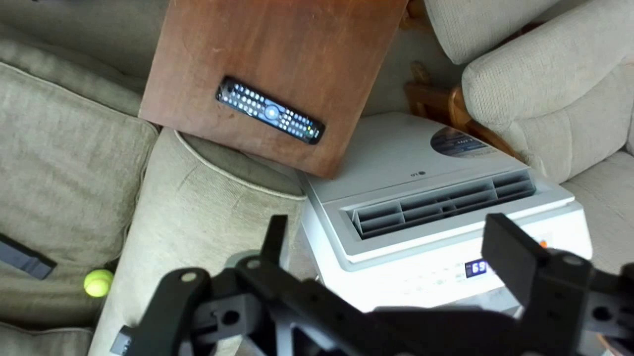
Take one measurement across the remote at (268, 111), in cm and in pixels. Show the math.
Physical span ≈ 21.2 cm
Opposite edges: (219, 87), (321, 137)
Span in pixels = √((321 - 219)² + (137 - 87)²) = 114 px
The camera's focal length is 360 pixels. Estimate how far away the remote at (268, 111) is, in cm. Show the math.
Depth = focal length × physical span / span in pixels = 360 × 21.2 / 114 = 66.9 cm
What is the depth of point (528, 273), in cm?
12.7
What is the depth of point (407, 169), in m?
0.70
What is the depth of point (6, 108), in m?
0.70
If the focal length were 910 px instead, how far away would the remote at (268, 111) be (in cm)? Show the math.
Depth = focal length × physical span / span in pixels = 910 × 21.2 / 114 = 169.2 cm
